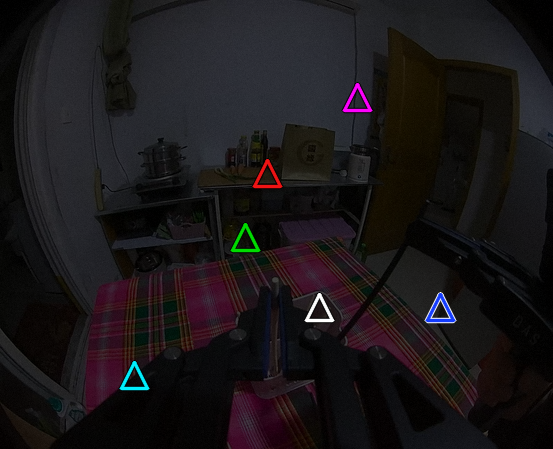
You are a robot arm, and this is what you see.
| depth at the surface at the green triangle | 65.0 inches |
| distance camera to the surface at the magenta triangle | 54.0 inches |
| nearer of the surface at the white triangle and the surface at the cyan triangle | the surface at the cyan triangle |
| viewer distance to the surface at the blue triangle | 49.9 inches |
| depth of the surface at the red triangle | 50.1 inches |
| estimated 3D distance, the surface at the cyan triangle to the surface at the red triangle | 51.1 inches |
